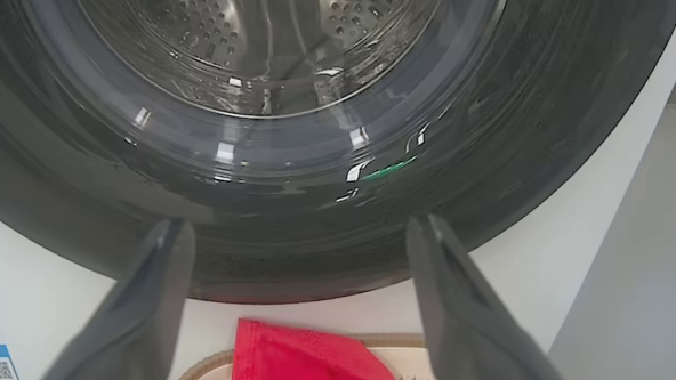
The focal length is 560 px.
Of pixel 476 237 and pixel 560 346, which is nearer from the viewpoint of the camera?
pixel 476 237

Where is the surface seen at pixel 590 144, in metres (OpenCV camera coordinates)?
(0.174, -0.031, 0.389)

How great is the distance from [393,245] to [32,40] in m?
0.287

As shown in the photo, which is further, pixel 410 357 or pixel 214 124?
pixel 410 357

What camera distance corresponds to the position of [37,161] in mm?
351

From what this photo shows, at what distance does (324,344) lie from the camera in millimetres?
506

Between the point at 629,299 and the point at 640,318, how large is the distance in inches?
1.48

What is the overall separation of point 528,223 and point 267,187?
0.228 m

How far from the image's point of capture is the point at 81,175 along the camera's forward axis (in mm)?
364

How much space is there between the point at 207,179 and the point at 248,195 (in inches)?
1.28

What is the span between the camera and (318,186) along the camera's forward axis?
41.3 centimetres

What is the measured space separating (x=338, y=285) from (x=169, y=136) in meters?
0.174

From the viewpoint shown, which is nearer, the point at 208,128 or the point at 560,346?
the point at 208,128

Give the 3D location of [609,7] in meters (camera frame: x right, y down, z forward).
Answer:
(0.164, -0.110, 0.340)

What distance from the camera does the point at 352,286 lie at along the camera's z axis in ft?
1.446

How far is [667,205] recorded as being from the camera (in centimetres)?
106.7

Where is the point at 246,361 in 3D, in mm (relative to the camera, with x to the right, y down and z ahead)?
(-79, 150, 480)

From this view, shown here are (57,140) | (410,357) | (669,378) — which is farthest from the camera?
(669,378)

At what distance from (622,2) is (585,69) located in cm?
4.4

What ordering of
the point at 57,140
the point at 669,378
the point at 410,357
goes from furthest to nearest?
1. the point at 669,378
2. the point at 410,357
3. the point at 57,140

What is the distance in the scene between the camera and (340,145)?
421 millimetres

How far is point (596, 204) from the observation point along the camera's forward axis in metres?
0.483

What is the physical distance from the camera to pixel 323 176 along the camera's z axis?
0.418 meters
